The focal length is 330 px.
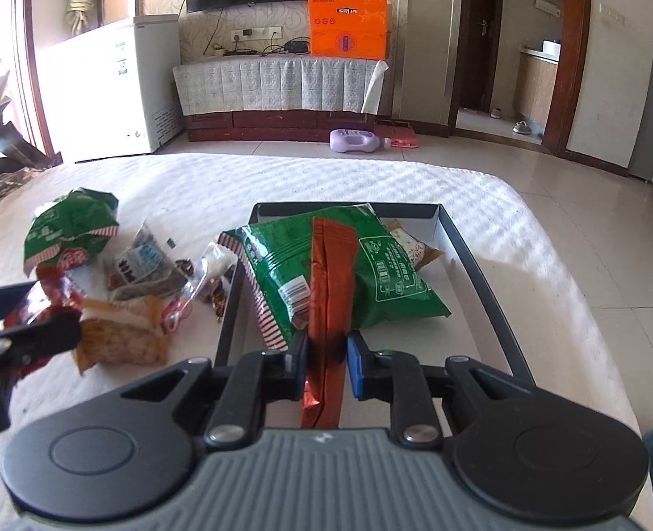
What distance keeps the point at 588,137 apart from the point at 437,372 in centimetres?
293.4

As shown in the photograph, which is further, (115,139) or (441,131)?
(441,131)

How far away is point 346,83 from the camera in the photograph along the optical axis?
1.584 meters

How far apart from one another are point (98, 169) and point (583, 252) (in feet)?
5.367

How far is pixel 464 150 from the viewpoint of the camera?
1.907 metres

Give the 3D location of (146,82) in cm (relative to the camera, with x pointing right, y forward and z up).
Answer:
(-105.1, 150.5, 106.1)

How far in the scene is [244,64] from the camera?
5.103 feet

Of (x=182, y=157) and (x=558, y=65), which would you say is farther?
(x=558, y=65)

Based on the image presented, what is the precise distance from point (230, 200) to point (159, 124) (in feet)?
5.998

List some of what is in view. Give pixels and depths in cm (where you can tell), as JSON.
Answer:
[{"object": "long red-orange stick packet", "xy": [332, 268], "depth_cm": 14.2}, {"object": "brown-and-white wrapper", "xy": [413, 245]}, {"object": "brown crumbly snack pack", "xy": [119, 335], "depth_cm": 19.1}, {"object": "grey tray", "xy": [463, 250], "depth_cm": 25.1}]

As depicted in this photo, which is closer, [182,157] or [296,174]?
[296,174]

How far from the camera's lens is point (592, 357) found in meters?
0.198

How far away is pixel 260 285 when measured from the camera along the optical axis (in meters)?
0.203

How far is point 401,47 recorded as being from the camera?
1739 mm

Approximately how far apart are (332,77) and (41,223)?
1684mm

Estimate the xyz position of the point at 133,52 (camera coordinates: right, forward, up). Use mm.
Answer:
(-1068, 1314, 1167)

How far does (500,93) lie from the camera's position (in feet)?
9.290

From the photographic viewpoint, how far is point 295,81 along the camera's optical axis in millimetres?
1609
